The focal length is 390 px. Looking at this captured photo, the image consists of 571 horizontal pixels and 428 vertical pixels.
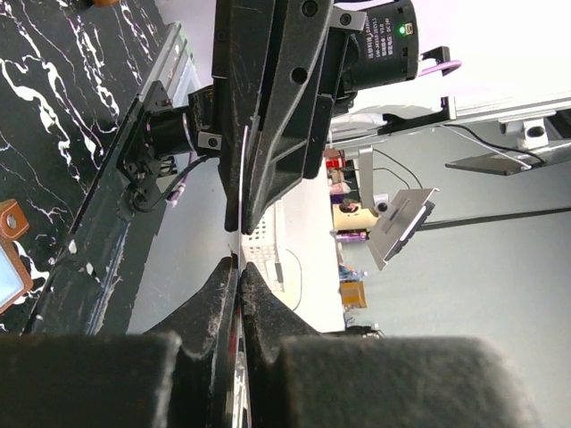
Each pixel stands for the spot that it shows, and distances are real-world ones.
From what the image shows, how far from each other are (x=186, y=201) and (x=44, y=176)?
1.046 ft

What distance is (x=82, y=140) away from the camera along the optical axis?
0.37 metres

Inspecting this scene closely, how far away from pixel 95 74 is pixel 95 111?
0.147ft

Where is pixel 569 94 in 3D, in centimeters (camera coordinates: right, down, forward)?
(54.6, -23.2, 80.3)

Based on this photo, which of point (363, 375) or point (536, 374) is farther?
point (536, 374)

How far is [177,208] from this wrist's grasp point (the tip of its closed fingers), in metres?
0.46

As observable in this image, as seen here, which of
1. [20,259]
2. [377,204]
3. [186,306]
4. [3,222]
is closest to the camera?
[186,306]

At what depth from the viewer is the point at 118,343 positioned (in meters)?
0.03

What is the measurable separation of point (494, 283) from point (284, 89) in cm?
347.0

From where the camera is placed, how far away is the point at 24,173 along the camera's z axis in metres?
0.29

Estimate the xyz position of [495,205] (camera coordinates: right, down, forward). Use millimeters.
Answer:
(1804, -72, 3529)

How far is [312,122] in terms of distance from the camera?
22.5 cm

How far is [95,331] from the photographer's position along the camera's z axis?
346 mm

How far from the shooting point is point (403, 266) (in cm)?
331.9

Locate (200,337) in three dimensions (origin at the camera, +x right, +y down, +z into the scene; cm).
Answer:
(-1.6, 2.4, 7.2)

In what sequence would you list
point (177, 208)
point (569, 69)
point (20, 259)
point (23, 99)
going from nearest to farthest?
point (20, 259) → point (23, 99) → point (177, 208) → point (569, 69)

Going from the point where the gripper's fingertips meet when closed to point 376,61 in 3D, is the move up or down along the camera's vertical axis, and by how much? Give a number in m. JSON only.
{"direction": "up", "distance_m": 0.126}

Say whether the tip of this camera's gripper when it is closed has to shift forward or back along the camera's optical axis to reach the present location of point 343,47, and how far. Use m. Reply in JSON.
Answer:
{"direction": "forward", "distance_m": 0.073}

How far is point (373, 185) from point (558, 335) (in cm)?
277.6

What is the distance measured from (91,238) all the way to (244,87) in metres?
0.26

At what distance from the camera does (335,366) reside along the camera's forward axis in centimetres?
3.2

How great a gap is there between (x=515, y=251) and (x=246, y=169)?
3.67 m

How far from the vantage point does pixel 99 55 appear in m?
0.42

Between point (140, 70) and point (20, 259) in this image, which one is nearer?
point (20, 259)

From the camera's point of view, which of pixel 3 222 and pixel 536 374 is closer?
pixel 3 222

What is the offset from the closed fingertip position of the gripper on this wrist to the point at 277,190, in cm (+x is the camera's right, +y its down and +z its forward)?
(1.4, -3.2, 6.4)

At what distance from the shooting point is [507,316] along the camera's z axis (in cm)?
305.4
